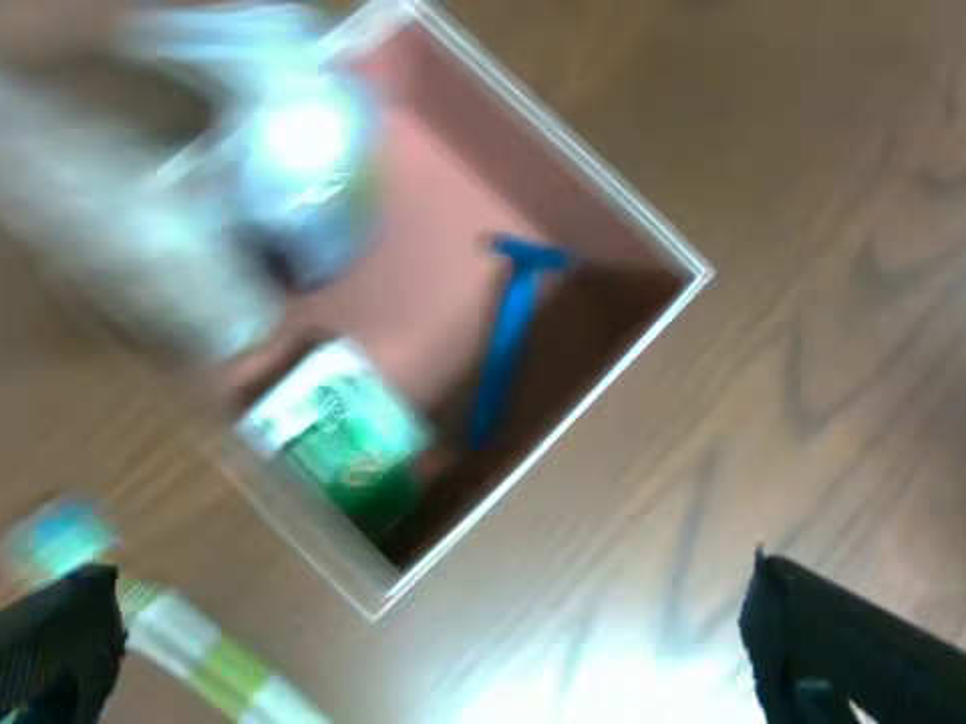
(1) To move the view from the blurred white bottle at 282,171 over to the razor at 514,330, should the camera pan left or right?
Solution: right
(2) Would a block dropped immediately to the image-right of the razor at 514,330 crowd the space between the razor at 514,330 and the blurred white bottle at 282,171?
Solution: no
